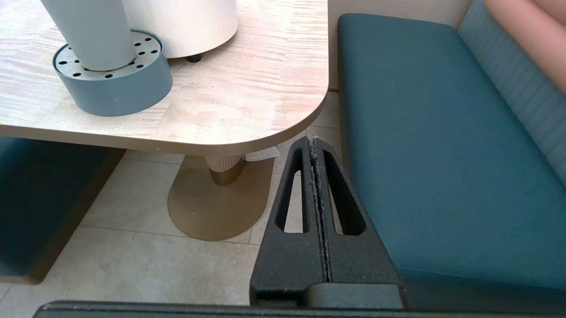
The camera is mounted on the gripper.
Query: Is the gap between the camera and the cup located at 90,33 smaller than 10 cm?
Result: nope
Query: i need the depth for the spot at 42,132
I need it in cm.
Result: 32.0 cm
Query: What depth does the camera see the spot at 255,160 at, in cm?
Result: 121.2 cm
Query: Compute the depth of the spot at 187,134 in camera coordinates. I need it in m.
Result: 0.320 m
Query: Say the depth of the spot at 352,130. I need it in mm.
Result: 781 mm
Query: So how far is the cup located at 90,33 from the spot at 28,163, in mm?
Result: 711 mm
